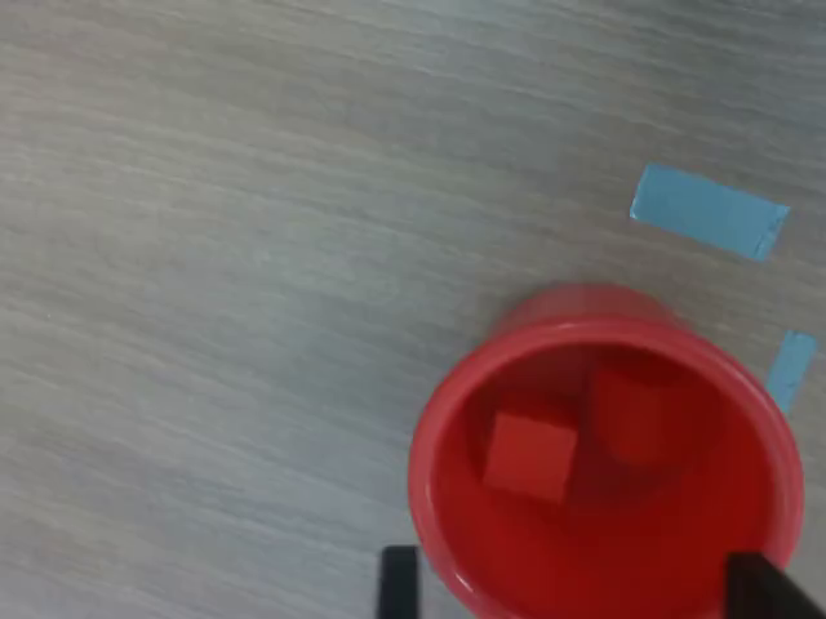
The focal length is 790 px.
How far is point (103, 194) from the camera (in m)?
0.281
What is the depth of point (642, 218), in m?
0.248
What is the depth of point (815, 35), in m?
0.226
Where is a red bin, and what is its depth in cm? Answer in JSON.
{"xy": [607, 471], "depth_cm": 26.8}
